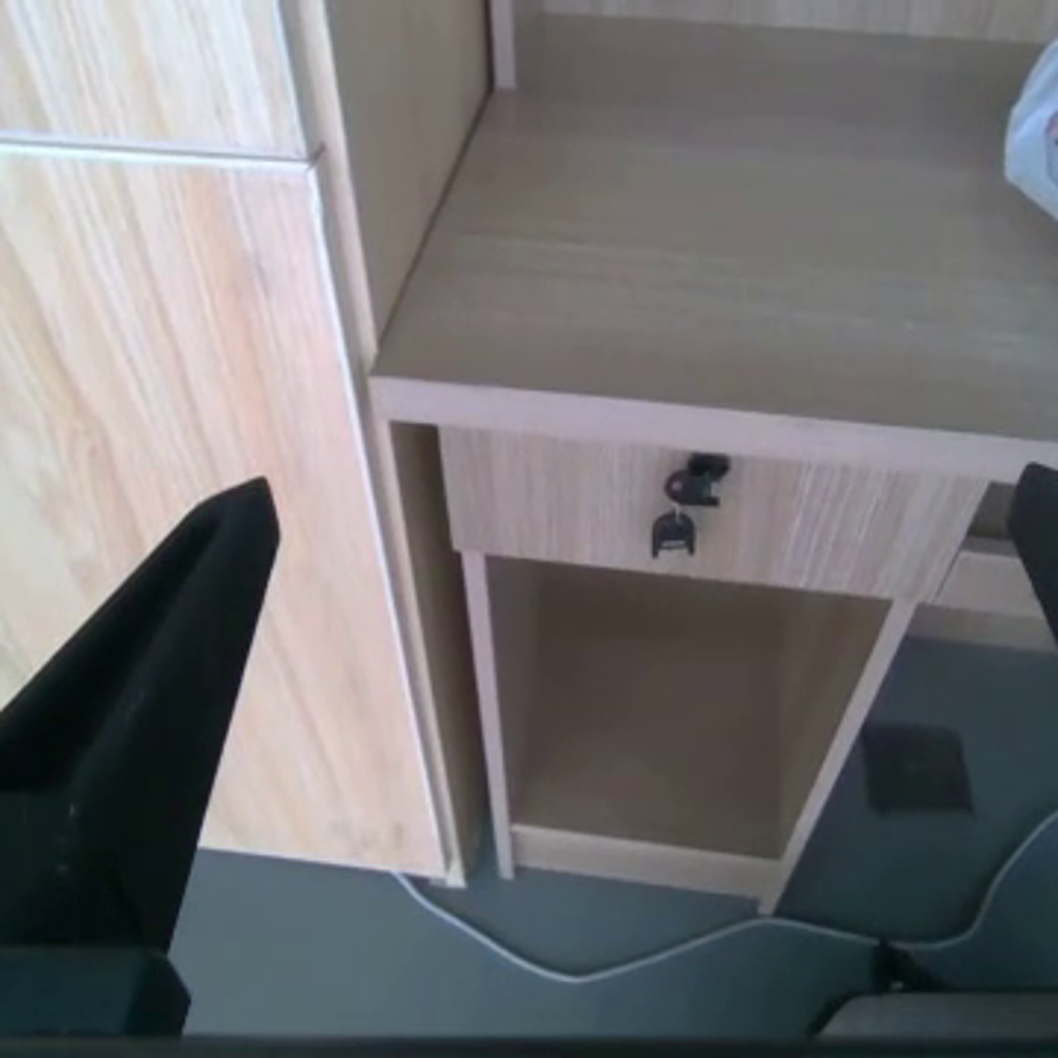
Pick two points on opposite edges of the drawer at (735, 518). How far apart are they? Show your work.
True size: about 28.9 cm
Edge pixels: (448, 490), (960, 541)
Size in pixels = sqrt((960 - 448)^2 + (541 - 490)^2) = 515 px
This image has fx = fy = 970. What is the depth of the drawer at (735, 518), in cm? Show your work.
Distance from the camera = focal length * true size / size in pixels = 970 * 28.9 / 515 = 54.4 cm
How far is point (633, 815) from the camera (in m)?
0.962
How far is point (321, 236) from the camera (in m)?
0.424
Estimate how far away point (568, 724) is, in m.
1.020
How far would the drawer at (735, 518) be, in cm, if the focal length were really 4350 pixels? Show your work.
Distance from the camera = focal length * true size / size in pixels = 4350 * 28.9 / 515 = 244.1 cm
